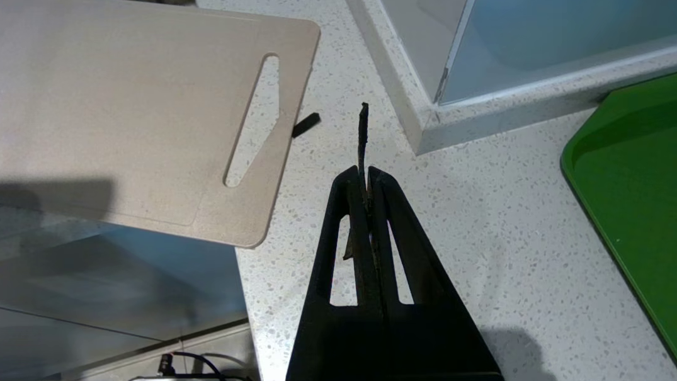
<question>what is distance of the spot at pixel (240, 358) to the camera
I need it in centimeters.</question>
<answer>Close to 113.3 cm.</answer>
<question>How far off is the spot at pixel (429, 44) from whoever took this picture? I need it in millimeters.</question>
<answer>The spot at pixel (429, 44) sits about 294 mm away.</answer>
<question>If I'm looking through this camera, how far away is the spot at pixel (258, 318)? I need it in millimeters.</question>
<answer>Around 298 mm.</answer>
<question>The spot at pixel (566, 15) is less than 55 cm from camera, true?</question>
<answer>Yes</answer>
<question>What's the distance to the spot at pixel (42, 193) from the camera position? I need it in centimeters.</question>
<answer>The camera is 33.8 cm from the spot at pixel (42, 193).</answer>
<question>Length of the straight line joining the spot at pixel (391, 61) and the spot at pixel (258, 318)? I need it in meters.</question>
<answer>Close to 0.232 m.</answer>
